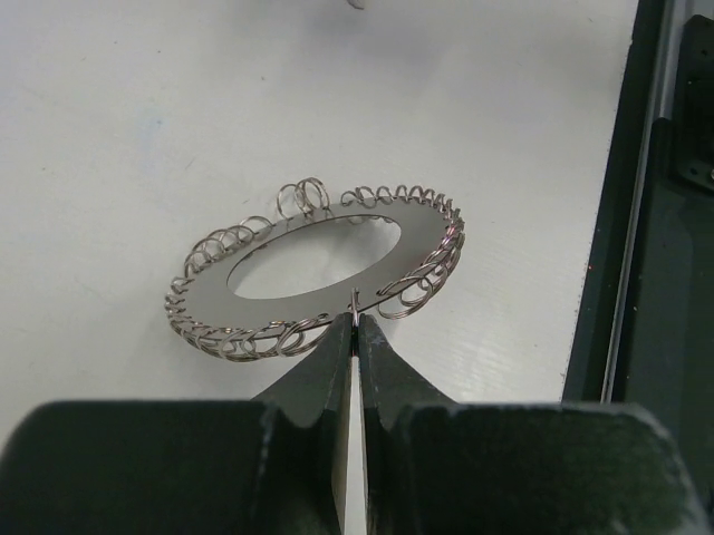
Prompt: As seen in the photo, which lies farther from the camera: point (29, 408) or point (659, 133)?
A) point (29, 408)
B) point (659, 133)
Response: B)

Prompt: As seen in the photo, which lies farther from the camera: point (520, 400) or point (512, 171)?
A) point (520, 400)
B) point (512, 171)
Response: B)

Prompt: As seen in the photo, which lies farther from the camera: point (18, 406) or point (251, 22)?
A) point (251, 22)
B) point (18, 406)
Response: A)

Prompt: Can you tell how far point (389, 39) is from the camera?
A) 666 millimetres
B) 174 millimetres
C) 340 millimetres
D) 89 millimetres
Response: C)

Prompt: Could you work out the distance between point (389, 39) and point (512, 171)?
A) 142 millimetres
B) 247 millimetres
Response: A)

